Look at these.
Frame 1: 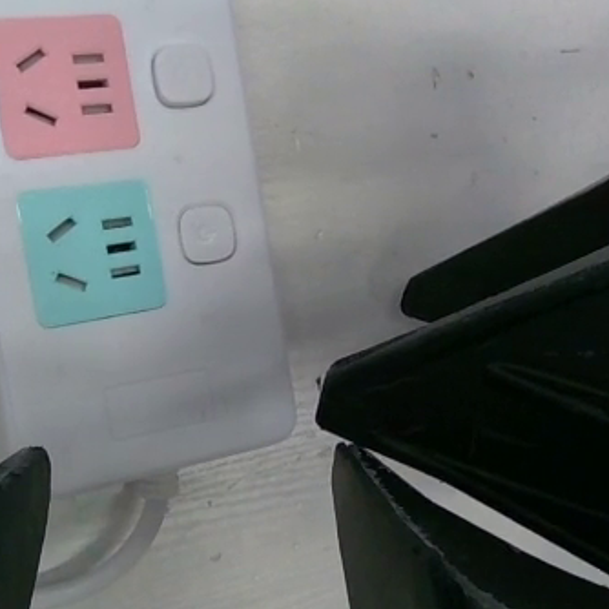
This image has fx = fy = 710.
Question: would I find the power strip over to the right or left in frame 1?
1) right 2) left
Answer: 2

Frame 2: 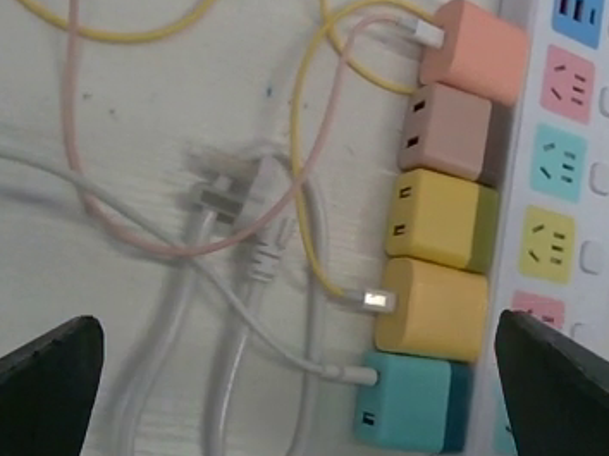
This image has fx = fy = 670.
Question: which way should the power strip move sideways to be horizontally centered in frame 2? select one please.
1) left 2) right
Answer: 1

